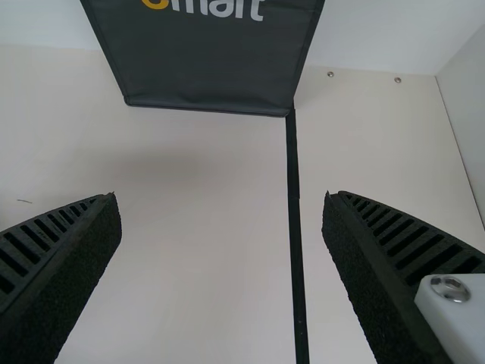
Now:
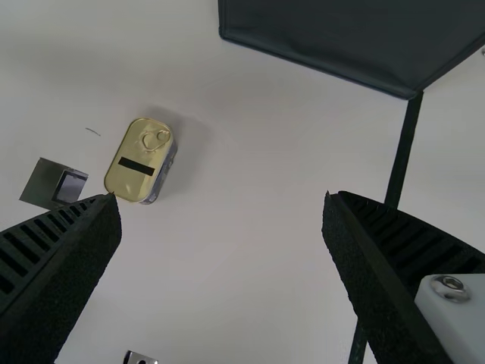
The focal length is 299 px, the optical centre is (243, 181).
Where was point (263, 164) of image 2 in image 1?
[180, 191]
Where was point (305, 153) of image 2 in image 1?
[214, 174]
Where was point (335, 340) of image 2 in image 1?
[277, 323]
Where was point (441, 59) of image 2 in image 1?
[287, 80]
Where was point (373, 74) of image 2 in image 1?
[251, 104]
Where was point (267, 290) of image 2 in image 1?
[206, 295]
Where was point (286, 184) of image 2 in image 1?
[204, 202]
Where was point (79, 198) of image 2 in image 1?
hidden
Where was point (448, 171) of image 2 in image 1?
[330, 160]
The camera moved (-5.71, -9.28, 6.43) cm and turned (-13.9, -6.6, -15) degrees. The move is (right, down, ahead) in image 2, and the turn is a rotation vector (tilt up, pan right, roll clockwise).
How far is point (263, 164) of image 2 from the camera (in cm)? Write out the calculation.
Same point in image 1: (180, 191)
Lens distortion: small
Corrected for the turn = (180, 191) rotated by (13.9, 6.6, 15) degrees = (223, 106)
Shift in y = 106 - 164 = -58 px
Pixels from centre = 106 - 181 = -75 px
Depth = (focal length * move down - pixels from centre * move ahead) / shift = (299 * (-9.28) - (-75) * 6.43) / (-58) = (-2774.72 - (-482.25)) / (-58) = -2292.47 / (-58) = 39.5 cm
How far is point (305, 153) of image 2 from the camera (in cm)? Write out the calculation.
Same point in image 1: (214, 174)
Lens distortion: small
Corrected for the turn = (214, 174) rotated by (13.9, 6.6, 15) degrees = (260, 97)
Shift in y = 97 - 153 = -56 px
Pixels from centre = 97 - 181 = -84 px
Depth = (focal length * move down - pixels from centre * move ahead) / shift = (299 * (-9.28) - (-84) * 6.43) / (-56) = (-2774.72 - (-540.12)) / (-56) = -2234.6 / (-56) = 39.9 cm
